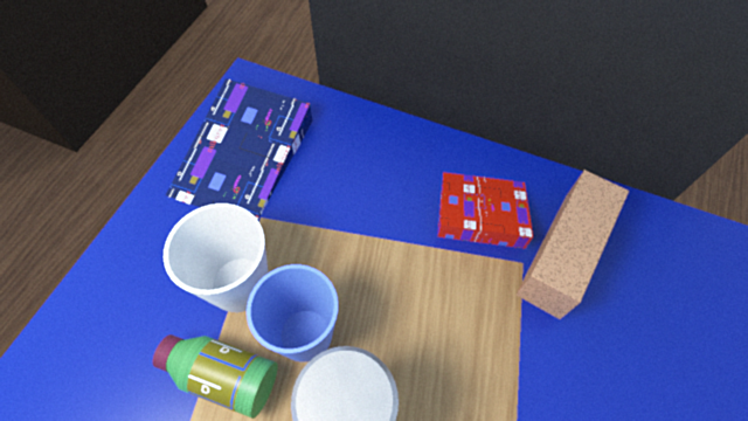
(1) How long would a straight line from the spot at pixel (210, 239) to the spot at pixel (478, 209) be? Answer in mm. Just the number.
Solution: 272
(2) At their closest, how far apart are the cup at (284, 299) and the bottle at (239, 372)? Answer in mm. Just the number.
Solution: 8
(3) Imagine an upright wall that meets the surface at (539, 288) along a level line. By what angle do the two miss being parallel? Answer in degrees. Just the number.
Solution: 1
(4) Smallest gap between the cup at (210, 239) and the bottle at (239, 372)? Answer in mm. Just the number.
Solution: 28
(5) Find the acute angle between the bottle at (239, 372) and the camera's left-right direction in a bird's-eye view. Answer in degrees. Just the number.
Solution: 19
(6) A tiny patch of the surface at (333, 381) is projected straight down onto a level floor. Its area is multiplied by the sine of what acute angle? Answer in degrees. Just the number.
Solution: 90
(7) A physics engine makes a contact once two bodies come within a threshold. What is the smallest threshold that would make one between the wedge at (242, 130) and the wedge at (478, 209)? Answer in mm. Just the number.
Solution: 171
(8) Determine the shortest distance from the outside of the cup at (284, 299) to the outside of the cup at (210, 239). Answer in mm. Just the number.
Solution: 9
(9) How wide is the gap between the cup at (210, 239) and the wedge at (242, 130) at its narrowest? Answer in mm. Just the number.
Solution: 37
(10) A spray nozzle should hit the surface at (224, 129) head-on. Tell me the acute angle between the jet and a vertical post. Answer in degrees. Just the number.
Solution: 12
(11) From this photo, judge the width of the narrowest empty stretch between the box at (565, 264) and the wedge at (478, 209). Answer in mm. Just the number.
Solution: 13
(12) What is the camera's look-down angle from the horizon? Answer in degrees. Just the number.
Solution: 61
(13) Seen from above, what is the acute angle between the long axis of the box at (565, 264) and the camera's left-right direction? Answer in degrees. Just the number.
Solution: 58
